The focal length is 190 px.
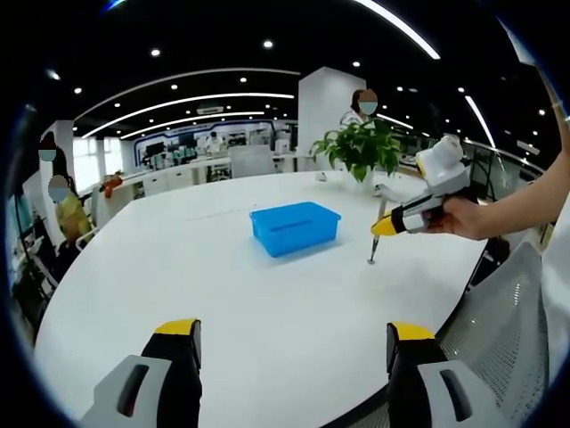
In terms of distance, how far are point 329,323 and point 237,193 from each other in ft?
2.20

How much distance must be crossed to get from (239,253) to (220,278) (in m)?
0.08

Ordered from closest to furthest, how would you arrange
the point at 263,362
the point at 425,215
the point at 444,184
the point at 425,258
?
the point at 263,362, the point at 444,184, the point at 425,215, the point at 425,258

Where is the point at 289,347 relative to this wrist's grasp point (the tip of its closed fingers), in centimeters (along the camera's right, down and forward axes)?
(-1.0, 7.4, 7.0)

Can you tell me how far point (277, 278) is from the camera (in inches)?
11.62

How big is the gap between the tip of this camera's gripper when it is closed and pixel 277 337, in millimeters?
110

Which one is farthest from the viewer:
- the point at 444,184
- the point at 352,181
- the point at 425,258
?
the point at 352,181

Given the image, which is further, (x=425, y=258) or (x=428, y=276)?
(x=425, y=258)

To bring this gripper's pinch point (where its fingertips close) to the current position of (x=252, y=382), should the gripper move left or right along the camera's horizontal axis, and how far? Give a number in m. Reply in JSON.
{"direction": "left", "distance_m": 0.048}

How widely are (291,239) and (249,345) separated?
20.7 cm

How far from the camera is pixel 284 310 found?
23.6 cm

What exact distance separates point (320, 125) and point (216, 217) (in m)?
3.16

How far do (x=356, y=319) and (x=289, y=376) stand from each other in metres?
0.11

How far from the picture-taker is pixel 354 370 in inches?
6.03

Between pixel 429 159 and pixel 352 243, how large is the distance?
0.24m

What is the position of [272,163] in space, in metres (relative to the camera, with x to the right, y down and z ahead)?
(-0.238, -0.700, 1.859)

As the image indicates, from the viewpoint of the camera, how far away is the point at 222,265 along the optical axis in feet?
1.06

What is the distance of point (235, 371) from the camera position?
0.498 feet

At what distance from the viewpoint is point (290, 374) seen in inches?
6.03

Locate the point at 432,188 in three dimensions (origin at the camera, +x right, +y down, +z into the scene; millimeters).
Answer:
(186, -58, 202)

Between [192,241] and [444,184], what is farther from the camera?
[192,241]

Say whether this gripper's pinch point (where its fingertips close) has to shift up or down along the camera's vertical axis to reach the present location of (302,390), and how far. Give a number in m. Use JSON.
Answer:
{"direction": "down", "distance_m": 0.099}

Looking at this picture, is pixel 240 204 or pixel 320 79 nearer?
pixel 240 204

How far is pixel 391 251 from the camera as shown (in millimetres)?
366

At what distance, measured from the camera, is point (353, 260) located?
339 mm

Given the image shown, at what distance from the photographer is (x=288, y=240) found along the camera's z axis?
34.5cm

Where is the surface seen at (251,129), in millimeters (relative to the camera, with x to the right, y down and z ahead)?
(-1238, -2828, 4607)
